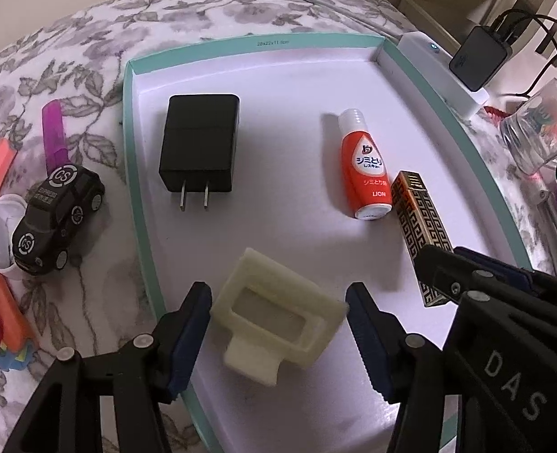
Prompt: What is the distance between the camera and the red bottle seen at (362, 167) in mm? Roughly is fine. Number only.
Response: 151

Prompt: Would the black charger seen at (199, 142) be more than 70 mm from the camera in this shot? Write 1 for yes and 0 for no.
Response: 1

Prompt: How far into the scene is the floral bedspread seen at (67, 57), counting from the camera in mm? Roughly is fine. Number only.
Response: 185

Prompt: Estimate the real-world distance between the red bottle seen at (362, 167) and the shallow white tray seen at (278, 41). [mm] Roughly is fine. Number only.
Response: 128

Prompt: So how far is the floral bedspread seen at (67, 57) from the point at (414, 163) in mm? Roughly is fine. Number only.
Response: 351

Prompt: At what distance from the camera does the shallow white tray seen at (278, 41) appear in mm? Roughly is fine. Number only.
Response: 185

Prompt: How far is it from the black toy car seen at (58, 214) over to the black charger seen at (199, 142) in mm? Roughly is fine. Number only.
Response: 86

